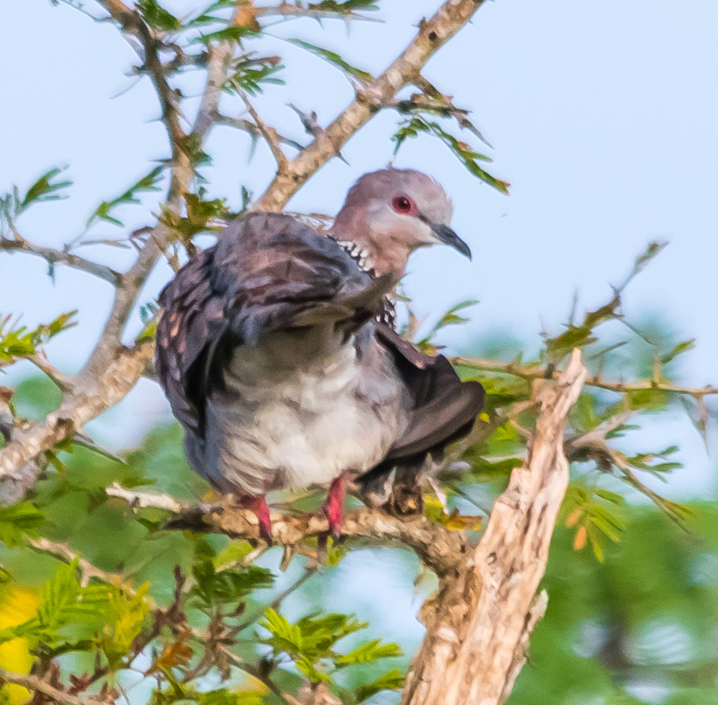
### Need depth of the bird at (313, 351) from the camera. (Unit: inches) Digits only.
21.9

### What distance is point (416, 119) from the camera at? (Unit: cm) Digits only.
61.2

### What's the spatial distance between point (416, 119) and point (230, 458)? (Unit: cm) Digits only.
15.5

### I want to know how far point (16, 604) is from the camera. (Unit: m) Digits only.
0.635

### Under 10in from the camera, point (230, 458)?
no

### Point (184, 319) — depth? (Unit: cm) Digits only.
55.2

